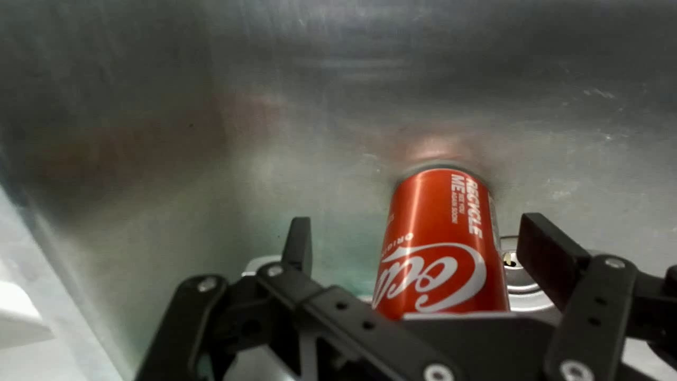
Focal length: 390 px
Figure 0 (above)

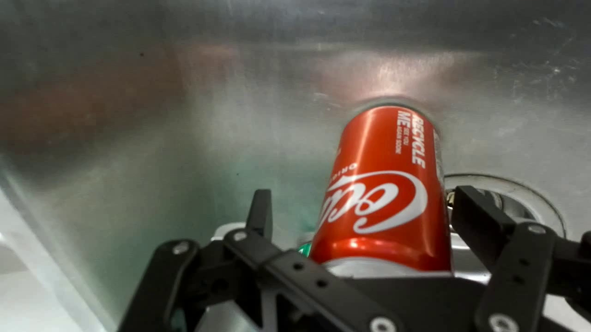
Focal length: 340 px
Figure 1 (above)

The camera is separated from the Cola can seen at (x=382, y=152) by 0.154 metres.
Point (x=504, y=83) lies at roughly 0.165 metres from the camera.
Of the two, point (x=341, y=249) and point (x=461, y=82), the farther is point (x=461, y=82).
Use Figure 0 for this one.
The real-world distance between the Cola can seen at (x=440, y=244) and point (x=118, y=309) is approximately 0.126 metres.
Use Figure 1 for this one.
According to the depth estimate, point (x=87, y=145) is 0.129 metres from the camera.
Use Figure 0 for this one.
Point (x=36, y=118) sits 0.101 metres from the camera.
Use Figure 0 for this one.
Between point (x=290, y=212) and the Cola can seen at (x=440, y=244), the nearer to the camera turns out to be the Cola can seen at (x=440, y=244).
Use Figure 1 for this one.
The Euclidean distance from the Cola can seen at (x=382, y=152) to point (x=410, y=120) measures 0.032 metres.
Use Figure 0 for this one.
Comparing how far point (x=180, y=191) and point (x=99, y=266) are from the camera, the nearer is point (x=99, y=266).
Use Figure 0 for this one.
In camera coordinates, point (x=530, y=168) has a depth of 0.197 metres.
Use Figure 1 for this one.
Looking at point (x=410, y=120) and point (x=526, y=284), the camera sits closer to point (x=526, y=284).
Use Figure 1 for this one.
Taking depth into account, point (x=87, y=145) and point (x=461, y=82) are 0.172 metres apart.
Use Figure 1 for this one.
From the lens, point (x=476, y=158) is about 0.195 metres away.
